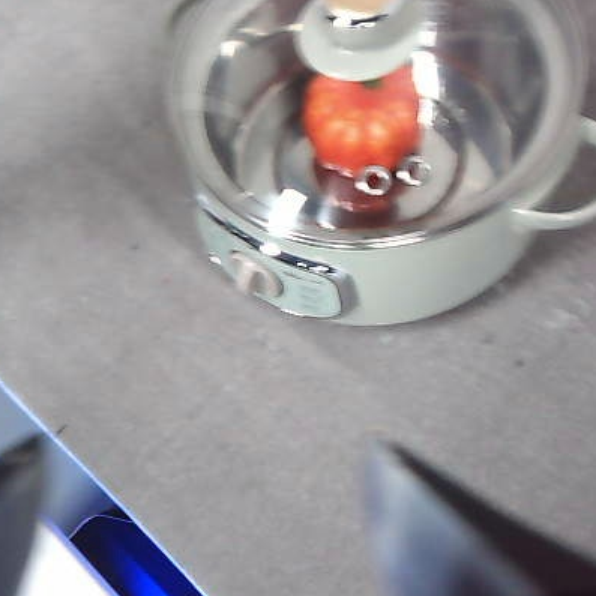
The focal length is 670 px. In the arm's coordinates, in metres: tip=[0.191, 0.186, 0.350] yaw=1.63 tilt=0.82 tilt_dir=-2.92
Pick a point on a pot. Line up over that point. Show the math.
Pot: at (392, 282)
Going straight down, the gripper lands at: (293, 581)
Offset right in the picture ≈ 0.070 m
Offset up in the picture ≈ 0.155 m
Picture right, in the arm's axes = (cos(yaw), sin(yaw)) = (cos(1.63), sin(1.63)) = (-0.059, 0.998)
Picture up, in the arm's axes = (-sin(yaw), cos(yaw)) = (-0.998, -0.059)
Move = offset right × picture right + offset up × picture up = 0.070 × (-0.059, 0.998) + 0.155 × (-0.998, -0.059) = (-0.159, 0.061) m
Target = tip + move = (0.191, 0.186) + (-0.159, 0.061) = (0.032, 0.247) m
Length of the move = √((-0.159)² + 0.061²) = 0.170 m
Lined up before moving (within 0.02 m)? 0.170 ≥ 0.02, so no
